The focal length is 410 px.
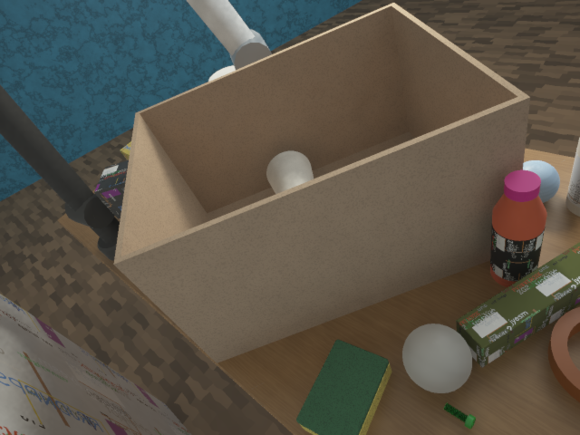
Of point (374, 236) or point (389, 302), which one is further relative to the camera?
point (389, 302)

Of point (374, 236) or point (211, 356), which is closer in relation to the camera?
point (374, 236)

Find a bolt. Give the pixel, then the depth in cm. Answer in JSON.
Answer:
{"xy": [460, 415], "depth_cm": 39.5}

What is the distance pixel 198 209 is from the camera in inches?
27.54

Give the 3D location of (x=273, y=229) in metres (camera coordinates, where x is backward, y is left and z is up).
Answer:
(-0.393, 0.016, -0.012)

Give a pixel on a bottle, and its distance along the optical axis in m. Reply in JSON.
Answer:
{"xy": [517, 228], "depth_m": 0.401}

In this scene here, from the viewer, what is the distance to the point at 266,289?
0.451 meters

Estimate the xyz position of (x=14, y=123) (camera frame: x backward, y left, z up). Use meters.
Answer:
(-0.555, 0.375, 0.127)

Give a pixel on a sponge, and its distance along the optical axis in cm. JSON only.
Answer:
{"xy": [345, 391], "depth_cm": 42.5}

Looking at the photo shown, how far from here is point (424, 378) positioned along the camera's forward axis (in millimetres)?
391

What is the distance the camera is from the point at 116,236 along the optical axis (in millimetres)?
714

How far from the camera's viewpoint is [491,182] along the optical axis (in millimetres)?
413

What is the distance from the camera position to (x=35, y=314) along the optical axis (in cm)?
183.4

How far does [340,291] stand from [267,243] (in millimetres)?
129

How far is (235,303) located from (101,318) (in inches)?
57.48

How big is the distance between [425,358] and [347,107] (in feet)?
1.353

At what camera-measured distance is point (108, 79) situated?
2602 millimetres

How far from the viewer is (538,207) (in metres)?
0.392

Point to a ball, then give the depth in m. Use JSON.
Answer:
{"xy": [437, 358], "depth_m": 0.385}

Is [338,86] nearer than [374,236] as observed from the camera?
No

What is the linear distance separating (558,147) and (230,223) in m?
1.590
